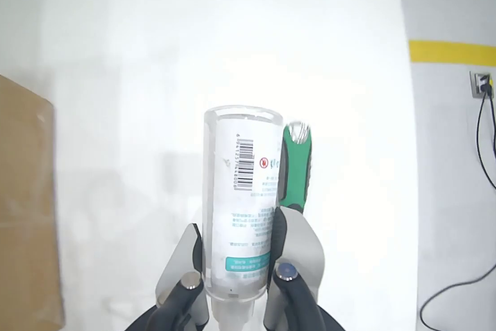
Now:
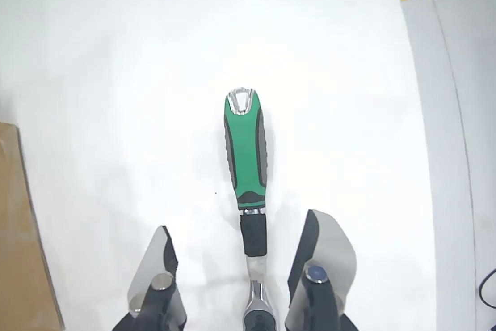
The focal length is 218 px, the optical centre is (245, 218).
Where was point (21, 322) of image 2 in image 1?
[29, 312]
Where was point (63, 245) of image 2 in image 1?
[85, 234]
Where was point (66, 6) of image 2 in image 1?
[135, 8]
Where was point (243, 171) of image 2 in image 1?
[293, 187]
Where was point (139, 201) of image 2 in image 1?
[182, 200]
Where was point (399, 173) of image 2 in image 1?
[397, 205]
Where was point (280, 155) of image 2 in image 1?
[314, 179]
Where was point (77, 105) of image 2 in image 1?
[133, 102]
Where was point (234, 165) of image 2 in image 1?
[286, 181]
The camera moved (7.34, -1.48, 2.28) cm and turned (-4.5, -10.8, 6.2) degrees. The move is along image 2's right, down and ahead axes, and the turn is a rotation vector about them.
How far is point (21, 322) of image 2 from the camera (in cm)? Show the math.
In image 1: (29, 312)
Lens distortion: too large to triangulate
Depth ~ 20.1 cm
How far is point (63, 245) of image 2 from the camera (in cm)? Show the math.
In image 1: (85, 234)
Lens distortion: small
Corrected for the turn = (85, 234) rotated by (4.5, 10.8, -6.2) degrees = (143, 229)
Shift in x = 143 - 63 = 80 px
Pixels from centre = 143 - 245 = -102 px
Depth = (focal length * move right - pixels from centre * move ahead) / shift = (218 * 7.34 - (-102) * 2.28) / 80 = (1600.12 - (-232.56)) / 80 = 1832.68 / 80 = 22.9 cm
